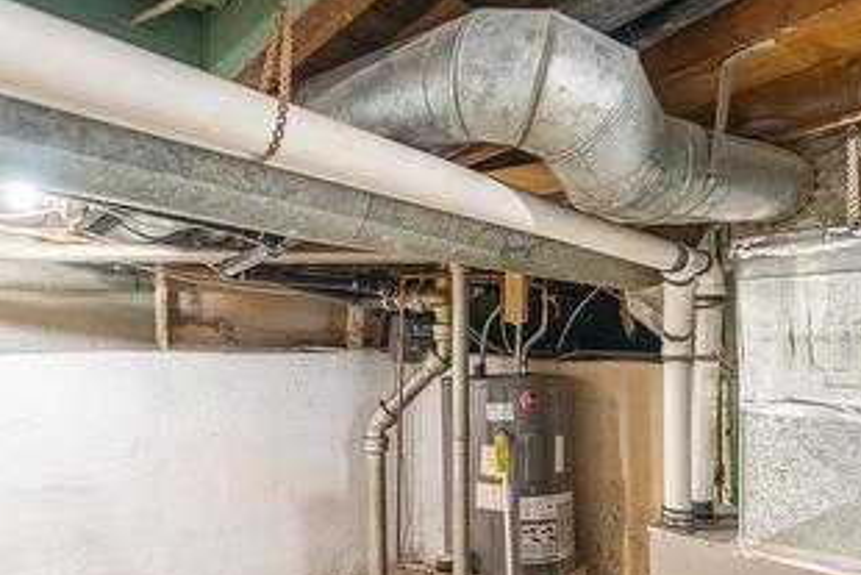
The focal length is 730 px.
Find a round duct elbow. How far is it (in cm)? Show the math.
Pixel: (559, 120)
Edge pixels: (315, 81), (798, 193)
Size in the image = √((798 − 315)² + (193 − 81)²) = 496 px
Actual size ≈ 96.9 cm
Depth = focal length × actual size / size in the image = 730 × 96.9 / 496 = 142.6 cm
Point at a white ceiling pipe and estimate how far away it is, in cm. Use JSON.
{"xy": [48, 254], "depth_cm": 259.5}
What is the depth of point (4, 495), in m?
3.118
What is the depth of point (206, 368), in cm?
367.9
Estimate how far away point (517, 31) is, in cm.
133.6
